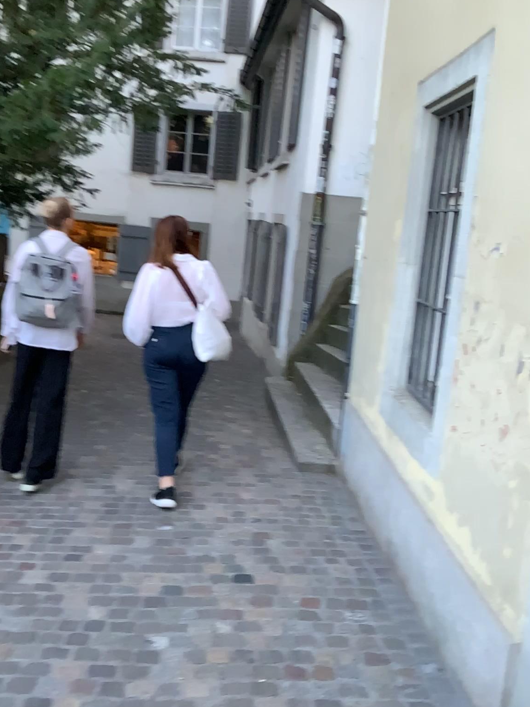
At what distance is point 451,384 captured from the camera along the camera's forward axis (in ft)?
9.33

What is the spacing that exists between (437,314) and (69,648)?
1.98 meters

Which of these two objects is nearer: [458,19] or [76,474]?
[458,19]

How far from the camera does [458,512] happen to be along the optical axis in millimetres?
2725

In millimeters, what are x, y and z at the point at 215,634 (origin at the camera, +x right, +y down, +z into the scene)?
(-188, 1052, 2821)

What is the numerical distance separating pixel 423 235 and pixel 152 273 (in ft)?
5.03

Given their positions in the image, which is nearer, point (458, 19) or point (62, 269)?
point (458, 19)

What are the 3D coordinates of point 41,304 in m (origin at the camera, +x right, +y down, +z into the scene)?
(-1.25, -0.28, 4.11)

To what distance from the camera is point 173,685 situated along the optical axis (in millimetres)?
2487

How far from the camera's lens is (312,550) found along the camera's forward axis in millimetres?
3646

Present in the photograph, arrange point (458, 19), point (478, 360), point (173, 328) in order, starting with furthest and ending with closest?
point (173, 328) → point (458, 19) → point (478, 360)

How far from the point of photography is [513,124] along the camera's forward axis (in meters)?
2.36

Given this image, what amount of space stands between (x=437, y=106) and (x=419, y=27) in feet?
2.24

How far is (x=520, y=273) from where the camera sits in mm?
2283

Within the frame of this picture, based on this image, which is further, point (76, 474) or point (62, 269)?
point (76, 474)

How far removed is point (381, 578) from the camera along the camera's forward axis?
11.0 ft

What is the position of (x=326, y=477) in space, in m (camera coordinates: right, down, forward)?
(0.39, 0.80, 4.82)

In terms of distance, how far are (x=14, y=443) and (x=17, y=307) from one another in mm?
810

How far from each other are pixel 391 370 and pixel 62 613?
6.48 ft

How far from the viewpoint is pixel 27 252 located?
4121 millimetres

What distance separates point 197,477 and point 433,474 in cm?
209

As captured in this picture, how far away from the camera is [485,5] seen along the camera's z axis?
8.76 ft

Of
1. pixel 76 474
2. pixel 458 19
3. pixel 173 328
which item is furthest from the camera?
pixel 76 474
